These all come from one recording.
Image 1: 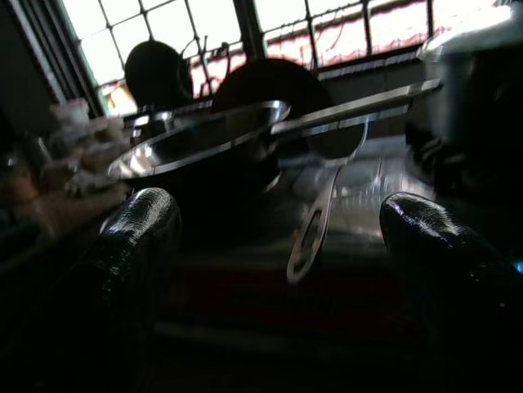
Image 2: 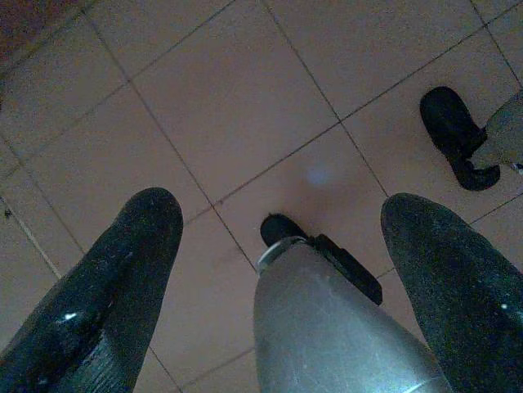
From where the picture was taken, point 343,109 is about 60.5 cm away.
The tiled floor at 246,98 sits 61.7 cm from the camera.
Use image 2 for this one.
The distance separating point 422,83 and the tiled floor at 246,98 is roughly 32.0 cm.
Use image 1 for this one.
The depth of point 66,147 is 82.5 cm.
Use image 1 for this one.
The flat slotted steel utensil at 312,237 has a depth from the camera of 29.9 cm.
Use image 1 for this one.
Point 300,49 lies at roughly 80.0 cm from the camera.
